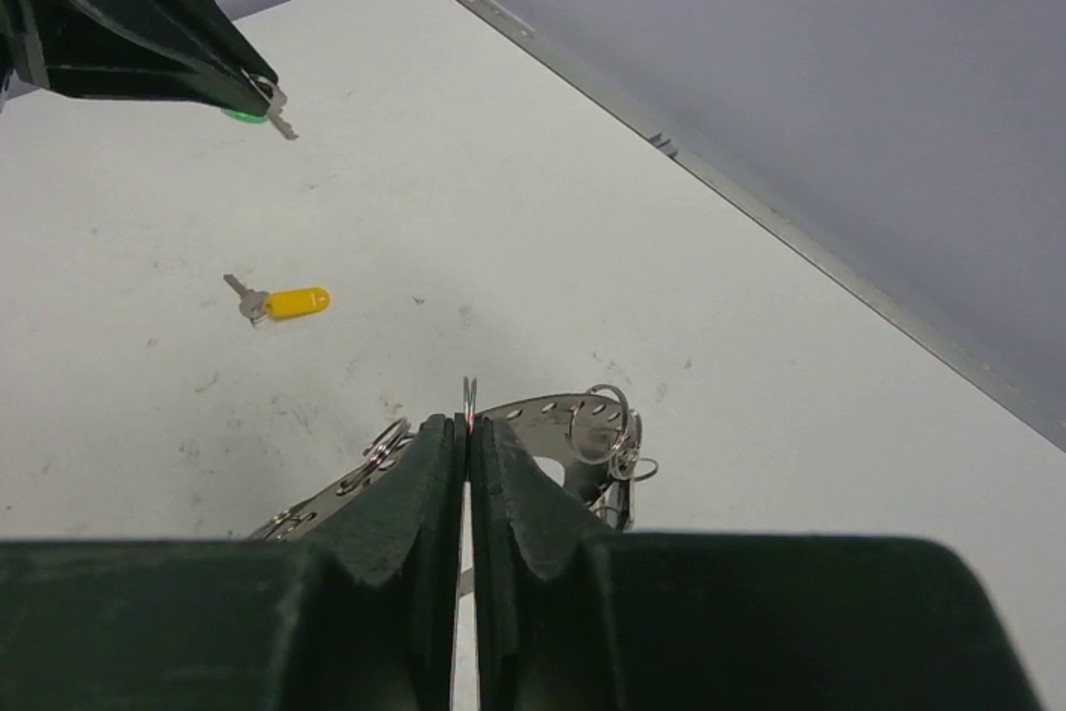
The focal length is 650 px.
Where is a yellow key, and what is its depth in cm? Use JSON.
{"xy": [300, 302], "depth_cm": 49.3}
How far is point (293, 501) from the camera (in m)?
0.410
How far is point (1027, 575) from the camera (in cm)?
39.3
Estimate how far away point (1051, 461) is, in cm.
43.7
